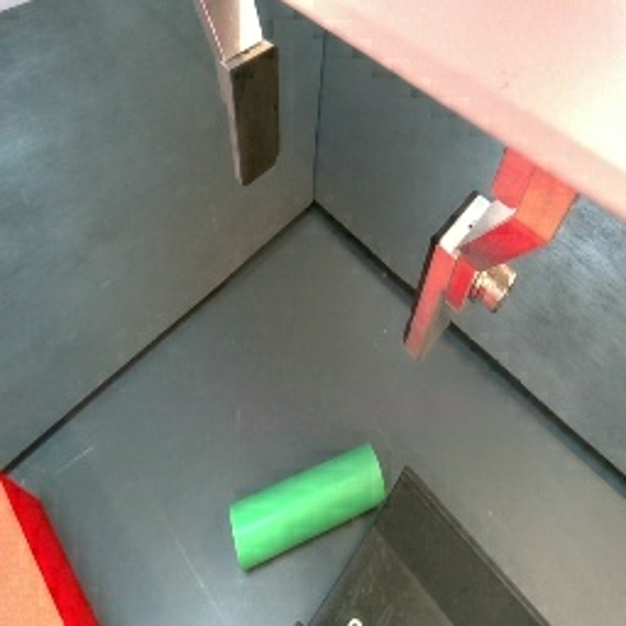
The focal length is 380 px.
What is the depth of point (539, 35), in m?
0.061
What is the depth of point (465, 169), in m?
0.332
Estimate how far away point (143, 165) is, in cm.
31.6
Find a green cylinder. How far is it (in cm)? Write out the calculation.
Position in the image: (306, 507)
Edges: (233, 540), (381, 468)
Apparent size = √((381 - 233)² + (540 - 468)²) = 165 px
Real size ≈ 10.0 cm
Depth = focal length × real size / apparent size = 380 × 10.0 / 165 = 23.0 cm
